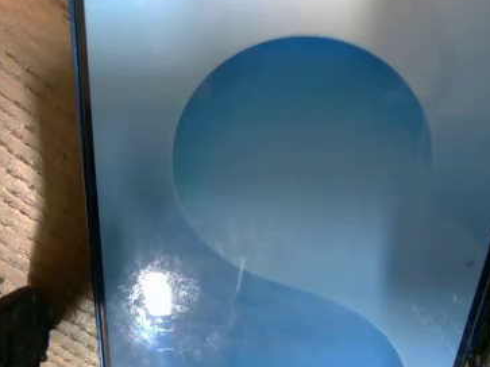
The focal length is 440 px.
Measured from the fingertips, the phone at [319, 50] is 6 centimeters away.
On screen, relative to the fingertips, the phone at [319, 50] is higher.
